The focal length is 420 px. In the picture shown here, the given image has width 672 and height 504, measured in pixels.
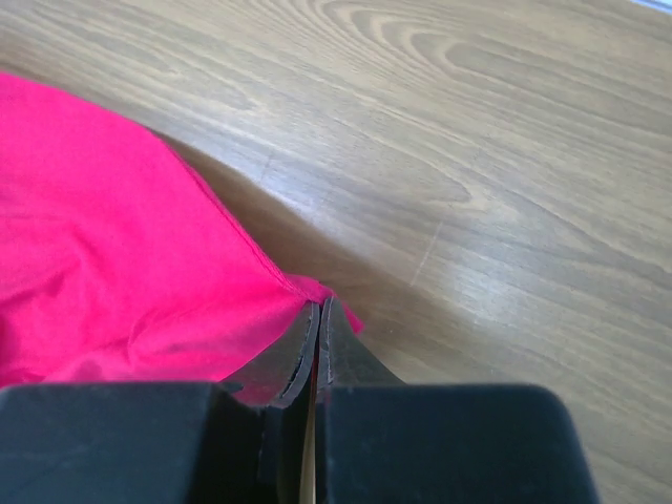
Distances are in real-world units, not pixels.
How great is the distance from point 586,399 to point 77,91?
15.53 inches

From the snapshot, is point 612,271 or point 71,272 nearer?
point 612,271

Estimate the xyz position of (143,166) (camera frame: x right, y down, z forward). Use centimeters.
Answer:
(-12.8, -5.8, 27.2)

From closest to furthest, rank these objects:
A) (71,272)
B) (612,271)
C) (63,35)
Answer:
(612,271) < (71,272) < (63,35)

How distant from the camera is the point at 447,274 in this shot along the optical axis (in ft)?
0.808

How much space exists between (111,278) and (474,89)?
255 millimetres

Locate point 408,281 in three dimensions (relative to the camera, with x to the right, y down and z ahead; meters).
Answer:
(0.043, 0.016, 0.251)

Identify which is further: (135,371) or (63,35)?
(63,35)

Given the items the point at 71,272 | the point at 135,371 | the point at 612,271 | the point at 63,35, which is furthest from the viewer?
the point at 63,35

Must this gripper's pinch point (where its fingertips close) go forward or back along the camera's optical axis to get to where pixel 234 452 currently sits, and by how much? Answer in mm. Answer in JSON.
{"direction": "back", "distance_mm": 110}

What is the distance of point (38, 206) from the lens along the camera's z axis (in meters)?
0.287

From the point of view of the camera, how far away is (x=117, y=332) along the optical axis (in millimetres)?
266

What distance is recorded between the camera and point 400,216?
0.828 ft

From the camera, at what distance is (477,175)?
0.798ft

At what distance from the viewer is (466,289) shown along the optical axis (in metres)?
0.244

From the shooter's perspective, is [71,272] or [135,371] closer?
[135,371]

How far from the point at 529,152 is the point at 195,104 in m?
0.217

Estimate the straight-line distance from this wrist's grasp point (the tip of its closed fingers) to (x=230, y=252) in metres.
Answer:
0.112

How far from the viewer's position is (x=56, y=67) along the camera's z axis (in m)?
0.306

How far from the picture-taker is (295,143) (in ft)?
0.875

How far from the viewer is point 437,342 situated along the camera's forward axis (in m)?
0.247

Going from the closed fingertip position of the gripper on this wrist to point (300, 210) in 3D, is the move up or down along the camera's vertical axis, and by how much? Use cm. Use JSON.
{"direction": "up", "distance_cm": 4.8}

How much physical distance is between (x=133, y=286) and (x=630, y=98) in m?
0.313

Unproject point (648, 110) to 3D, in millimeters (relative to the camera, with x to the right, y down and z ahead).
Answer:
(170, -79, 225)

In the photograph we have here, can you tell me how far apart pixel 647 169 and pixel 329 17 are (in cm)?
20.8

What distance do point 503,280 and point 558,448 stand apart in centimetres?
22.4

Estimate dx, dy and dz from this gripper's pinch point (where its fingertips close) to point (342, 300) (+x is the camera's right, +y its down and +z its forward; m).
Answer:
(0.008, 0.009, 0.110)
